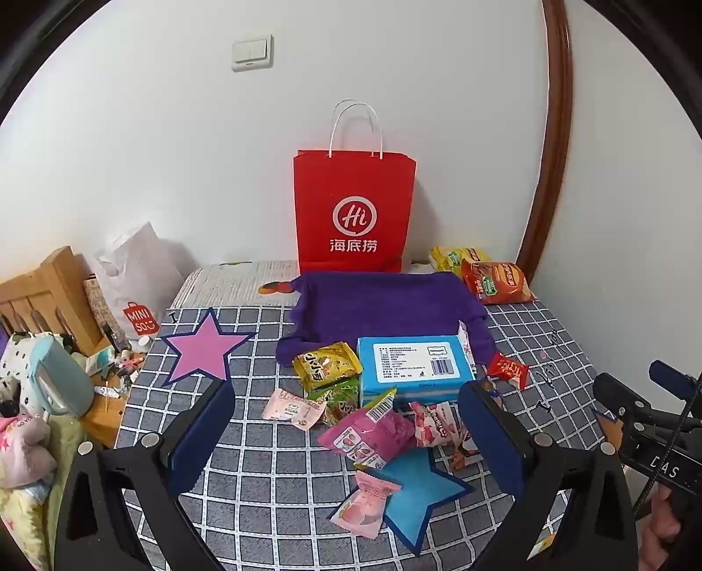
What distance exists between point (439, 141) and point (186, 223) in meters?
0.647

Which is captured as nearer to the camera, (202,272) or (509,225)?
(202,272)

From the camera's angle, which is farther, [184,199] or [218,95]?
[184,199]

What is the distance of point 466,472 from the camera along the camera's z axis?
0.264m

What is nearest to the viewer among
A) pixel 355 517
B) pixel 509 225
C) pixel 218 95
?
pixel 355 517

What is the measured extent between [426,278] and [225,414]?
1.739 feet

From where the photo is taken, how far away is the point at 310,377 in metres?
0.347

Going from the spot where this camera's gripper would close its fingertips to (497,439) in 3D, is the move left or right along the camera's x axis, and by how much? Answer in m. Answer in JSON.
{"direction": "right", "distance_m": 0.048}

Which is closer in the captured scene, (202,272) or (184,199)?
(184,199)

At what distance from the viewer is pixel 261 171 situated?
52.4 centimetres

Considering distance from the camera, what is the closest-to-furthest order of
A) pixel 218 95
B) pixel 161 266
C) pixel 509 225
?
pixel 218 95, pixel 161 266, pixel 509 225

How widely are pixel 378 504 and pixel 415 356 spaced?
0.198m

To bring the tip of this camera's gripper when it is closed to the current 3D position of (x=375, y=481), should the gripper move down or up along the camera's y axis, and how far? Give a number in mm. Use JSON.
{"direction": "down", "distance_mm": 159}

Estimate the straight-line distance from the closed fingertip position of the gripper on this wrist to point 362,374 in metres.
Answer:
0.210

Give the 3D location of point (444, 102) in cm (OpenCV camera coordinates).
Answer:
(22.7, -46.5, 45.9)

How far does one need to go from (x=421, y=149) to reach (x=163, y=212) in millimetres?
645

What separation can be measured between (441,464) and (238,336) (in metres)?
0.377

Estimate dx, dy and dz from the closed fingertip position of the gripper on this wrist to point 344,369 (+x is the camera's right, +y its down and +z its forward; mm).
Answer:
(-2, 48, 208)

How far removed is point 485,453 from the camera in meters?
0.072

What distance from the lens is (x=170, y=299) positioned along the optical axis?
55.1 cm

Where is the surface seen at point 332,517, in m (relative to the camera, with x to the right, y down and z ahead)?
(-0.015, 0.229, 0.223)

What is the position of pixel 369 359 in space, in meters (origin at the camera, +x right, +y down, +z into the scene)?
(0.030, 0.072, 0.348)

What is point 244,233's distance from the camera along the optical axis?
60.8cm

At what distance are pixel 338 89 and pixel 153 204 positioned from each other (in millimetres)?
512

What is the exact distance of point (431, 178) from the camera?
22.83 inches

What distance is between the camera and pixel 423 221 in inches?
25.58

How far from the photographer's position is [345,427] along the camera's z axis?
27.4cm
